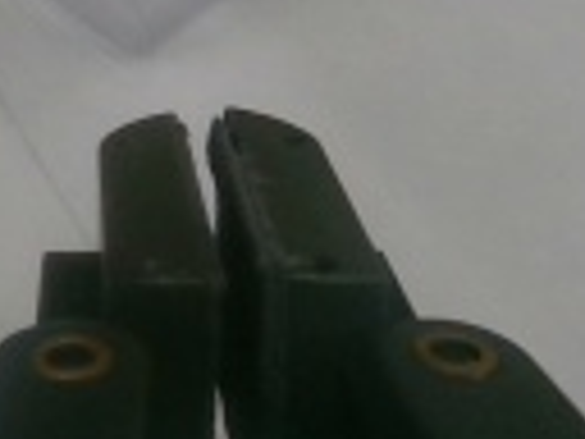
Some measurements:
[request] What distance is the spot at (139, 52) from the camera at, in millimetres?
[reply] 246
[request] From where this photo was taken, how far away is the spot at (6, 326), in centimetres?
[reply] 21.1
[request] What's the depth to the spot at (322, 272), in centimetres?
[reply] 8.1
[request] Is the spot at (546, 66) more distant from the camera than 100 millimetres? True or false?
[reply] True.
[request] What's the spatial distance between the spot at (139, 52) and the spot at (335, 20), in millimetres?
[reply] 50
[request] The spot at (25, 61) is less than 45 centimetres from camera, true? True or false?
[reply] True.
